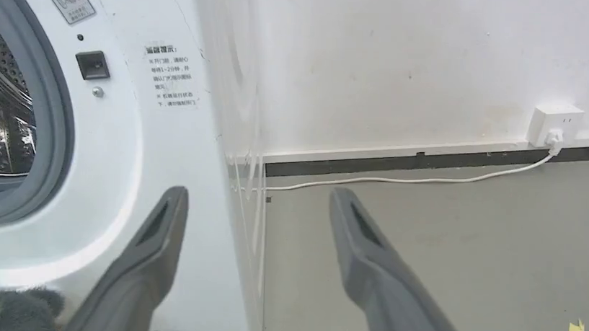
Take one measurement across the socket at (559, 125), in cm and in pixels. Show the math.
Physical size ≈ 11.0 cm
Endpoints: (530, 125), (579, 125)
Size in pixels = 579 - 530 = 49 px
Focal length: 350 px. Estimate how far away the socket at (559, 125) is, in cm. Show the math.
Depth = focal length · physical size / size in pixels = 350 · 11.0 / 49 = 78.6 cm
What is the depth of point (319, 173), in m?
0.932
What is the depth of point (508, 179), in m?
0.834
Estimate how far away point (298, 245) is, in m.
0.747
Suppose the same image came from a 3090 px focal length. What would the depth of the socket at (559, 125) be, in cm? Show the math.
Depth = focal length · physical size / size in pixels = 3090 · 11.0 / 49 = 693.7 cm
